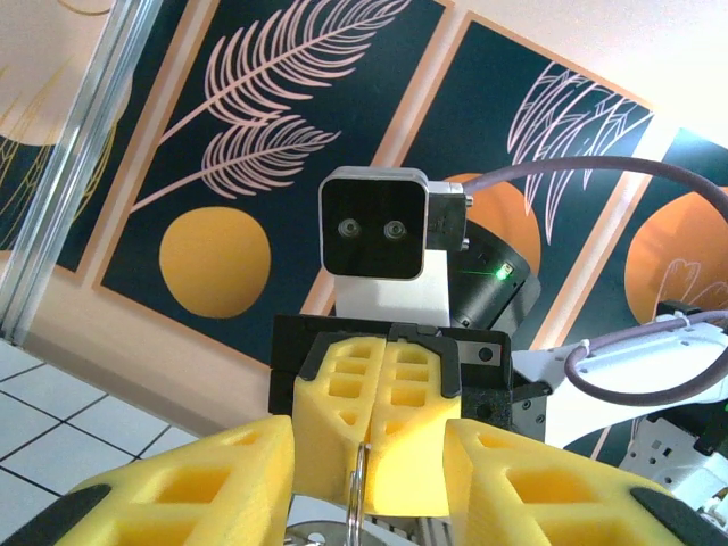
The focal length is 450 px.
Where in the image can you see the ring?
[362, 484]

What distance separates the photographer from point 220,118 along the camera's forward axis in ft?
2.243

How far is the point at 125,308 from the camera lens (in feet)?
2.357

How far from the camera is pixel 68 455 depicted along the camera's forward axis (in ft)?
1.652

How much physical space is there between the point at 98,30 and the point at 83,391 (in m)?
0.510

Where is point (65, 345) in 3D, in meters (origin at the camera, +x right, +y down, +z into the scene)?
(-0.482, 0.113, 0.724)

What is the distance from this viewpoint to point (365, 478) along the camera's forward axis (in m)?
0.107

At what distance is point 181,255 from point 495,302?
1.905ft

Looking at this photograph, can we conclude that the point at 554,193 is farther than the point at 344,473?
Yes

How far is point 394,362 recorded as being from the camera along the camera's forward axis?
0.498 ft

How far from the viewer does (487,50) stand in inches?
26.07

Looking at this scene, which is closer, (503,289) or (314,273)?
(503,289)

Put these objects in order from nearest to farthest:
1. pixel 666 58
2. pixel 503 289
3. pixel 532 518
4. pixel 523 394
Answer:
1. pixel 532 518
2. pixel 503 289
3. pixel 523 394
4. pixel 666 58

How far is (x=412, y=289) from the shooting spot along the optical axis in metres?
0.204

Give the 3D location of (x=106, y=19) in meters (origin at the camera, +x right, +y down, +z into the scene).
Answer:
(-0.365, -0.365, 0.636)

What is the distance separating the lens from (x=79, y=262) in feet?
2.337

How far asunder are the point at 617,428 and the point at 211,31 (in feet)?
2.916

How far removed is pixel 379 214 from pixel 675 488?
37.5cm
